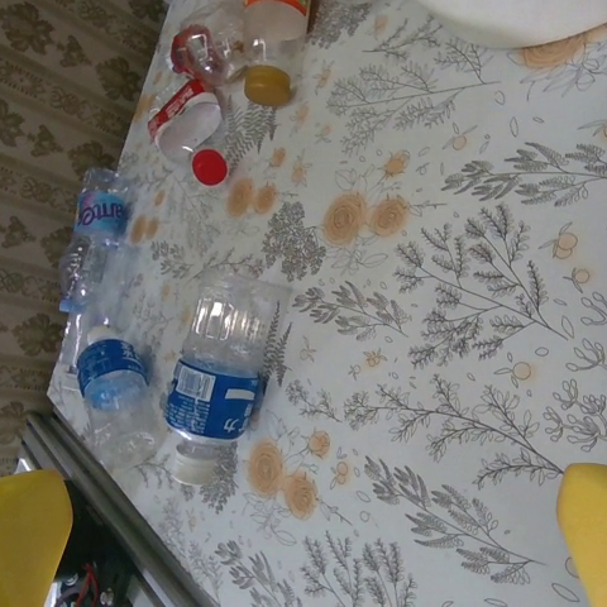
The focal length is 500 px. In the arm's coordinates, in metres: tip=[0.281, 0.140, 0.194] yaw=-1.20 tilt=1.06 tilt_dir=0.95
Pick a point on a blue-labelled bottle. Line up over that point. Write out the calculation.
Blue-labelled bottle: pixel (216, 386)
Spot straight below the gripper: (599, 490)
Offset right in the picture ≈ -0.219 m
Offset up in the picture ≈ 0.075 m
Picture right, in the arm's axes = (cos(yaw), sin(yaw)) = (cos(-1.20), sin(-1.20)) = (0.362, -0.932)
Picture up, in the arm's axes = (-sin(yaw), cos(yaw)) = (0.932, 0.362)
Move = offset right · picture right + offset up · picture up = -0.219 · (0.362, -0.932) + 0.075 · (0.932, 0.362) = (-0.009, 0.231) m
New position = tip + move = (0.281, 0.140) + (-0.009, 0.231) = (0.272, 0.371) m
Length of the move = √((-0.009)² + 0.231²) = 0.231 m
Lined up before moving (within 0.02 m)? 0.231 ≥ 0.02, so no
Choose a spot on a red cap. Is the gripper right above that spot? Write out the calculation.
Red cap: pixel (210, 170)
Spot straight below the gripper: (599, 490)
Offset right in the picture ≈ -0.268 m
Offset up in the picture ≈ 0.294 m
Picture right, in the arm's axes = (cos(yaw), sin(yaw)) = (cos(-1.20), sin(-1.20)) = (0.362, -0.932)
Picture up, in the arm's axes = (-sin(yaw), cos(yaw)) = (0.932, 0.362)
Move = offset right · picture right + offset up · picture up = -0.268 · (0.362, -0.932) + 0.294 · (0.932, 0.362) = (0.177, 0.356) m
New position = tip + move = (0.281, 0.140) + (0.177, 0.356) = (0.458, 0.496) m
Length of the move = √(0.177² + 0.356²) = 0.398 m
Lined up (within 0.02 m)? 0.398 ≥ 0.02, so no
